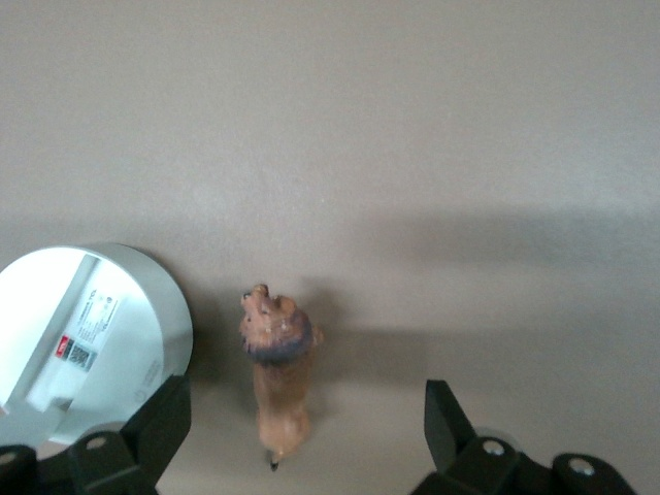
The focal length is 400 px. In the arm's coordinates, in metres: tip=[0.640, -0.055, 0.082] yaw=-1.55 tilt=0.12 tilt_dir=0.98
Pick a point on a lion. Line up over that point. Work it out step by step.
Lion: at (277, 380)
Where the gripper would land: (330, 348)
Gap right in the picture ≈ -0.018 m
Gap up in the picture ≈ 0.000 m
Picture right, in the arm's axes = (cos(yaw), sin(yaw)) = (cos(-1.55), sin(-1.55)) = (0.021, -1.000)
Picture up, in the arm's axes = (-sin(yaw), cos(yaw)) = (1.000, 0.021)
Move = gap right × picture right + gap up × picture up = -0.018 × (0.021, -1.000) + 0.000 × (1.000, 0.021) = (0.000, 0.018) m
Target = tip + move = (0.640, -0.055) + (0.000, 0.018) = (0.640, -0.037) m
Distance to move = √(0.000² + 0.018²) = 0.018 m
Already lined up (within 0.02 m)? 0.018 < 0.02, so yes
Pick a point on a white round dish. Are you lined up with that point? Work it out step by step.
White round dish: at (156, 299)
Where the gripper would land: (330, 348)
Gap right in the picture ≈ -0.096 m
Gap up in the picture ≈ 0.035 m
Picture right, in the arm's axes = (cos(yaw), sin(yaw)) = (cos(-1.55), sin(-1.55)) = (0.021, -1.000)
Picture up, in the arm's axes = (-sin(yaw), cos(yaw)) = (1.000, 0.021)
Move = gap right × picture right + gap up × picture up = -0.096 × (0.021, -1.000) + 0.035 × (1.000, 0.021) = (0.033, 0.097) m
Target = tip + move = (0.640, -0.055) + (0.033, 0.097) = (0.673, 0.042) m
Distance to move = √(0.033² + 0.097²) = 0.102 m
Lined up (within 0.02 m)? 0.102 ≥ 0.02, so no
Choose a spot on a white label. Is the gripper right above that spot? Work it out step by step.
White label: at (90, 328)
Where the gripper would land: (330, 348)
Gap right in the picture ≈ -0.138 m
Gap up in the picture ≈ 0.018 m
Picture right, in the arm's axes = (cos(yaw), sin(yaw)) = (cos(-1.55), sin(-1.55)) = (0.021, -1.000)
Picture up, in the arm's axes = (-sin(yaw), cos(yaw)) = (1.000, 0.021)
Move = gap right × picture right + gap up × picture up = -0.138 × (0.021, -1.000) + 0.018 × (1.000, 0.021) = (0.015, 0.138) m
Target = tip + move = (0.640, -0.055) + (0.015, 0.138) = (0.655, 0.083) m
Distance to move = √(0.015² + 0.138²) = 0.139 m
Lined up (within 0.02 m)? 0.139 ≥ 0.02, so no
